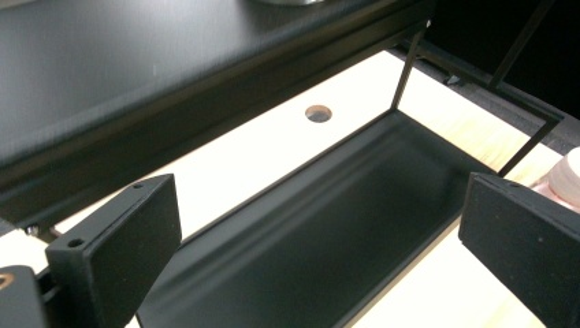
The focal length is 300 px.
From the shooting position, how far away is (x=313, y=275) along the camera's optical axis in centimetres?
36.4

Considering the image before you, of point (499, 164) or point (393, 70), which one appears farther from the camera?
point (393, 70)

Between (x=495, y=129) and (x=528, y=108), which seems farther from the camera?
(x=495, y=129)

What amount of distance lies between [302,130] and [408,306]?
1.026 feet

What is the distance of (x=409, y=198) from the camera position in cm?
42.8

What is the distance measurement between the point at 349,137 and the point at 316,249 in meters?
0.20

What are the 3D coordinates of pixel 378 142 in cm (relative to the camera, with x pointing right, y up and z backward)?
(14.7, 3.6, -49.5)

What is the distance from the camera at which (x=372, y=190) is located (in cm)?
43.7

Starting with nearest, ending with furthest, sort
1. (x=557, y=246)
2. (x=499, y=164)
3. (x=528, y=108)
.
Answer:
(x=557, y=246), (x=528, y=108), (x=499, y=164)

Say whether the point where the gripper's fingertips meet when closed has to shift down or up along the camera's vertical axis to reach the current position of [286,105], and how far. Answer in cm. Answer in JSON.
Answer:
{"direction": "up", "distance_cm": 11.9}

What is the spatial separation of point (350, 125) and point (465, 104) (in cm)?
23.7

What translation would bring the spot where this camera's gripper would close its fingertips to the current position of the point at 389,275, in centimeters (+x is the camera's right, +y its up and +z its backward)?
(11.2, -12.9, -25.0)

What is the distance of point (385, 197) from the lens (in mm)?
430

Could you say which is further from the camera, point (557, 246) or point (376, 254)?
point (376, 254)

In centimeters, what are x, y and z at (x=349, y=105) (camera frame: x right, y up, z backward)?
(11.3, 11.1, -56.6)

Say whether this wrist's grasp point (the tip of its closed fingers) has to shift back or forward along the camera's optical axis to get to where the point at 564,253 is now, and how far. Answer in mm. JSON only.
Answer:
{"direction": "back", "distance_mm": 51}

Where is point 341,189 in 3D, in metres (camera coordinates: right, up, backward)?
(0.075, -0.037, -0.439)

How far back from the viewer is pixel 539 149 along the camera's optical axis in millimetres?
497

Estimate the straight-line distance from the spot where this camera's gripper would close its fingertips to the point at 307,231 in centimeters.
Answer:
29.8

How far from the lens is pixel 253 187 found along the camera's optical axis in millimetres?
455

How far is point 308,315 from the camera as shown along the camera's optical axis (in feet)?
1.12

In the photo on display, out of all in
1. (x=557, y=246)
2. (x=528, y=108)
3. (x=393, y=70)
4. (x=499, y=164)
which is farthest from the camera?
(x=393, y=70)

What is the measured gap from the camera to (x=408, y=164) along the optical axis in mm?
467

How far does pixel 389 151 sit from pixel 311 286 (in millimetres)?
251

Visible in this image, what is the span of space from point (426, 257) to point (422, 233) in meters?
0.03

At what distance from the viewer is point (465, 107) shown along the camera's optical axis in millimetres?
567

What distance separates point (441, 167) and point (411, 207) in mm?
95
